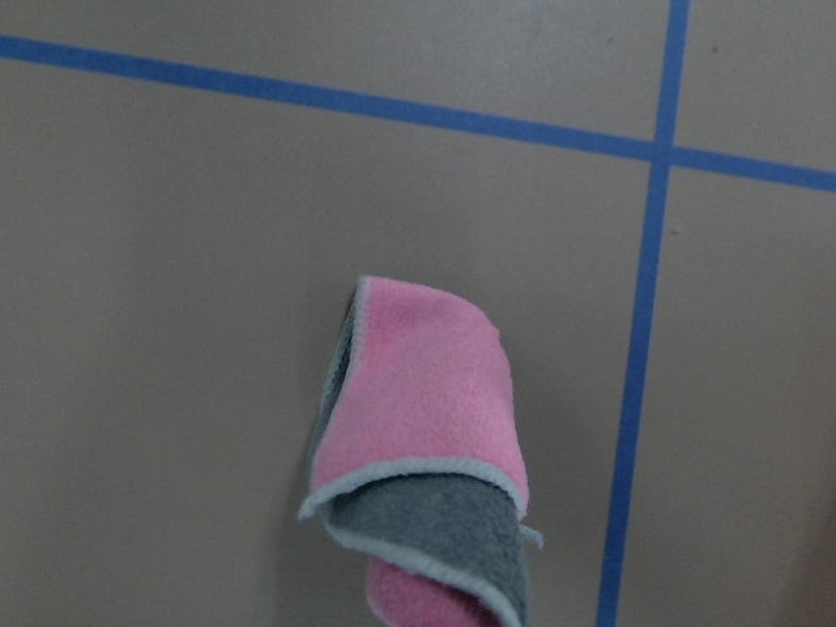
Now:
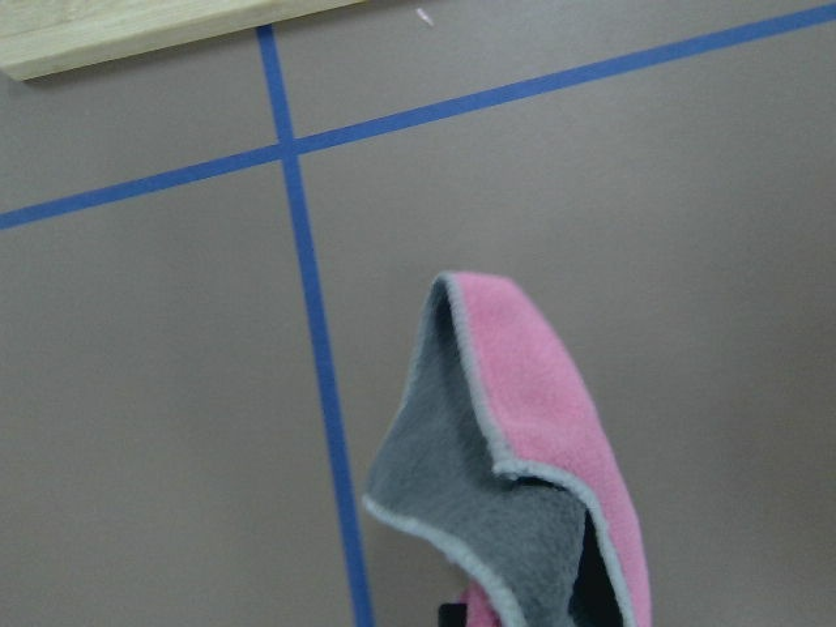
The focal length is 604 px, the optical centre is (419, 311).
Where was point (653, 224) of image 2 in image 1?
[222, 287]
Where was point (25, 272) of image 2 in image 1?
out of view
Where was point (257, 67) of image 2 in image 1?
out of view
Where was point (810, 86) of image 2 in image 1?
[455, 200]
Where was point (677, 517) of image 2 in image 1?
[114, 606]
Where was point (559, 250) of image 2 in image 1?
[104, 277]
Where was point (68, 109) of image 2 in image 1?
out of view
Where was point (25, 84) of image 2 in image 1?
out of view
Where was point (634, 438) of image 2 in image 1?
[102, 511]
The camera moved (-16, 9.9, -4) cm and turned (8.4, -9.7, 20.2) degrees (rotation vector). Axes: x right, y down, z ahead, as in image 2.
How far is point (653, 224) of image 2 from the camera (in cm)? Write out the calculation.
Match in image 1: (222, 287)
Lens distortion: small
Without the rotation = (222, 287) rotated by (-8.4, 9.7, -20.2) degrees = (346, 424)
Parallax in x = 346 − 653 = -307 px
Pixels from centre = 346 − 419 = -73 px
Depth = (focal length × move right − pixels from centre × move ahead) / parallax = (604 × (-16) − (-73) × (-4)) / (-307) = (-9664 − 292) / (-307) = -9956 / (-307) = 32.4 cm
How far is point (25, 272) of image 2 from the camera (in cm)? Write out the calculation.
Match in image 1: out of view, so can't triangulate
Depth by eye ≈ 35.5 cm
